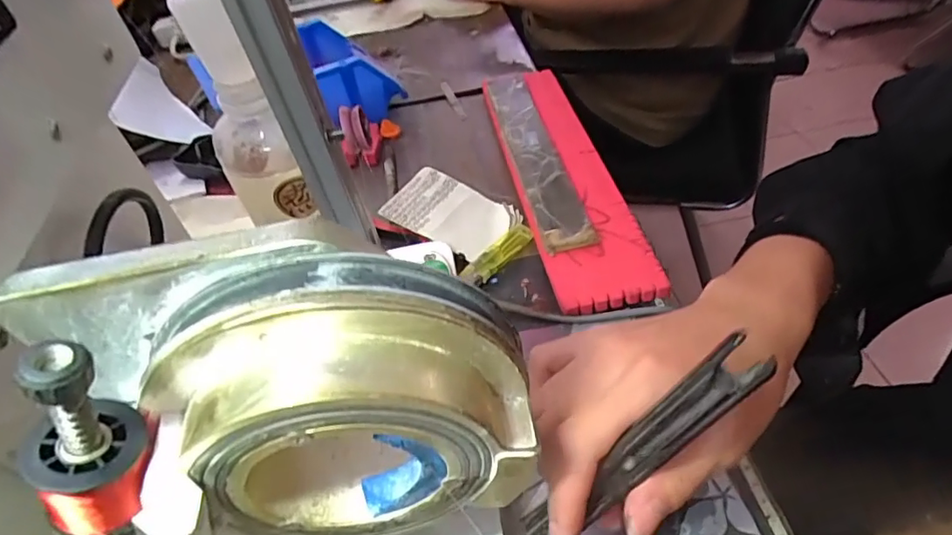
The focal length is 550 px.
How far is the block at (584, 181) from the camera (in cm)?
50.1
